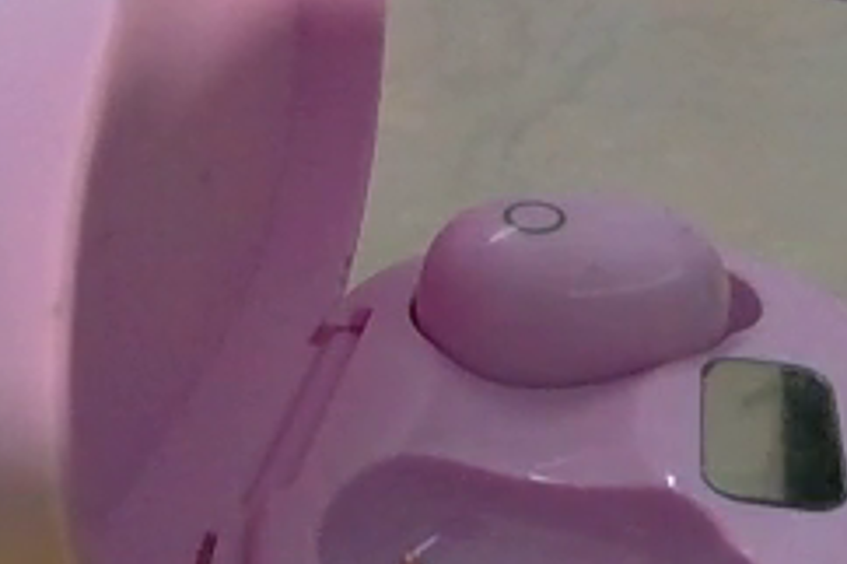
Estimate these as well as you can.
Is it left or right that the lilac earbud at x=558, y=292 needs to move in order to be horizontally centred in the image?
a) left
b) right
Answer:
a)
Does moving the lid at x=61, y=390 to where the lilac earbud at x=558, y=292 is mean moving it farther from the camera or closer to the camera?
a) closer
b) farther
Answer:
b)
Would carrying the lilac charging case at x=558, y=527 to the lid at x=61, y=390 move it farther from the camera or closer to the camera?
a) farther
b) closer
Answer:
b)
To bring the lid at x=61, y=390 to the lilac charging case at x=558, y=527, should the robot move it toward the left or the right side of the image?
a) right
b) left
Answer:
a)
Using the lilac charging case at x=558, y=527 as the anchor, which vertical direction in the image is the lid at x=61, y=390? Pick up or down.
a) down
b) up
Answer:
b)
